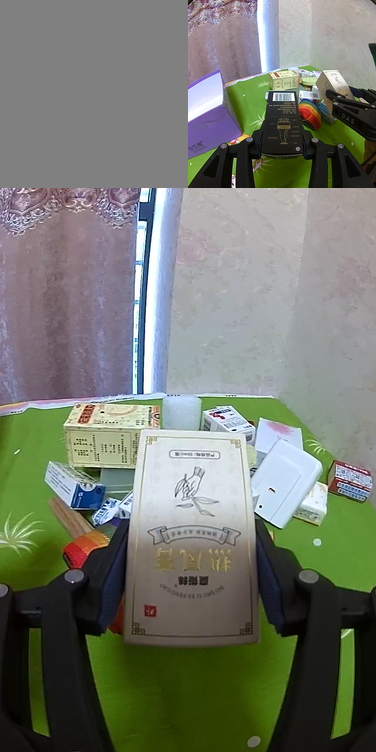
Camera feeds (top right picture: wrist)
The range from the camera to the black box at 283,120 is ninety-three millimetres.
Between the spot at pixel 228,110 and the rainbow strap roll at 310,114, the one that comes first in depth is the spot at pixel 228,110.
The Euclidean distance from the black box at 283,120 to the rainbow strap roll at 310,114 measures one hundred twenty-nine millimetres.
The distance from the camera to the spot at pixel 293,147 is seventy-one millimetres.
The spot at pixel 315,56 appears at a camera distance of four hundred seventy millimetres.
